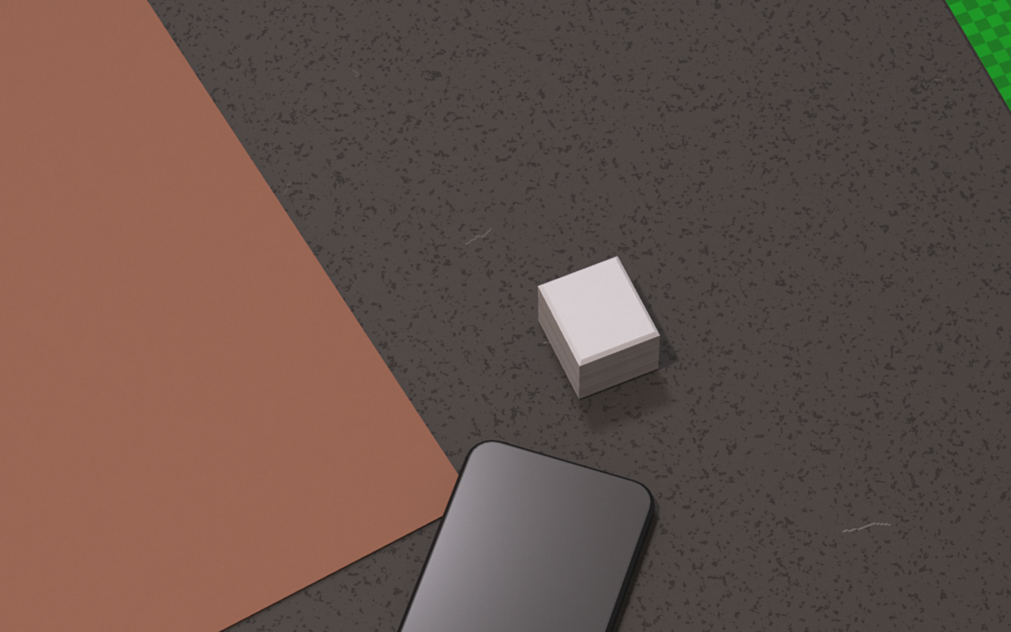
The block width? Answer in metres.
0.04 m
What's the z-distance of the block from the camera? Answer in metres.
1.26 m
